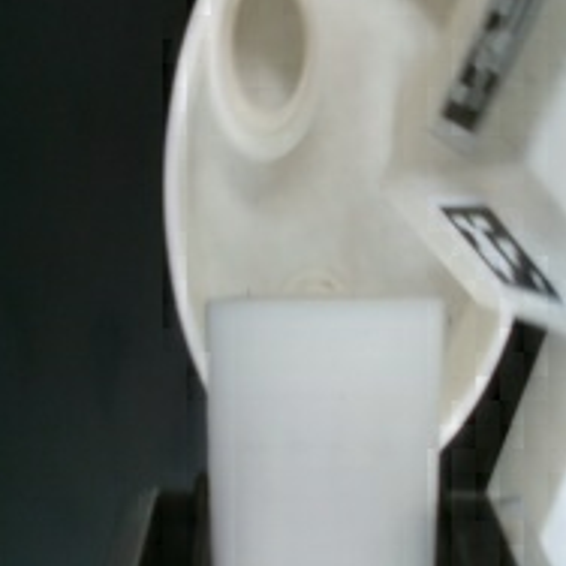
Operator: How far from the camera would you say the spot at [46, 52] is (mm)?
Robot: 154 mm.
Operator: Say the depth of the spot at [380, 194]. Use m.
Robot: 0.15 m.
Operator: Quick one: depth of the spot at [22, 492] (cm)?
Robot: 18 cm.
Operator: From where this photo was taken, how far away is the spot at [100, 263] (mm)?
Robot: 166 mm.
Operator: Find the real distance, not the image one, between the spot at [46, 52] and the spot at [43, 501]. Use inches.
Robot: 4 in.
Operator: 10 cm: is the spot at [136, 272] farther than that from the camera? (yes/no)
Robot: Yes.
